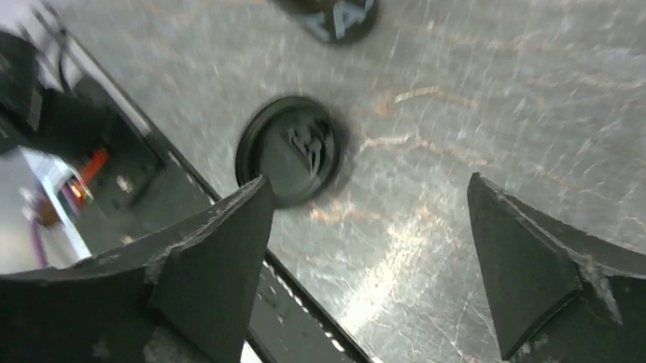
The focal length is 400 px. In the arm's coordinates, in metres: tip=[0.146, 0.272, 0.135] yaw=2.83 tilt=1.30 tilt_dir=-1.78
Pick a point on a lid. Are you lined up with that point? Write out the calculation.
Lid: pixel (289, 150)
Where the gripper would land, going straight down: (444, 237)
Error right in the picture ≈ -0.117 m
Error up in the picture ≈ 0.074 m
Picture right, in the arm's axes = (cos(yaw), sin(yaw)) = (cos(2.83), sin(2.83)) = (-0.952, 0.307)
Picture up, in the arm's axes = (-sin(yaw), cos(yaw)) = (-0.307, -0.952)
Move = error right × picture right + error up × picture up = -0.117 × (-0.952, 0.307) + 0.074 × (-0.307, -0.952) = (0.089, -0.106) m
New position = tip + move = (0.146, 0.272) + (0.089, -0.106) = (0.235, 0.166) m
Length of the move = √(0.089² + (-0.106)²) = 0.138 m
Lined up (within 0.02 m)? 0.138 ≥ 0.02, so no
